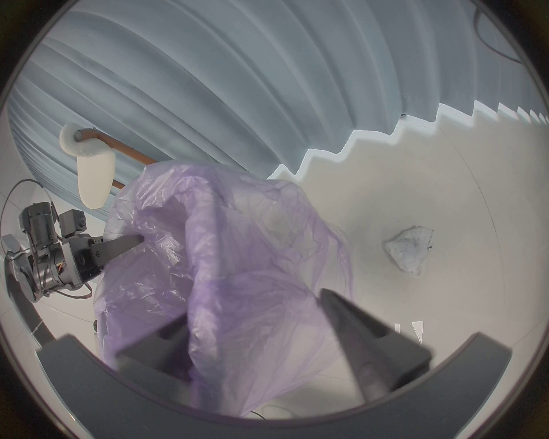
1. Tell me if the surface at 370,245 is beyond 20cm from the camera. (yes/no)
yes
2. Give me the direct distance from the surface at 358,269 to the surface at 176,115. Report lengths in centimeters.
around 73cm
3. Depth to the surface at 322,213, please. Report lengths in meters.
around 0.47m
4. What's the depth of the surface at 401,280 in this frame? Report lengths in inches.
around 10in
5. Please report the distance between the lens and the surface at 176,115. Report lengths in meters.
around 0.38m
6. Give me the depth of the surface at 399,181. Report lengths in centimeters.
around 34cm
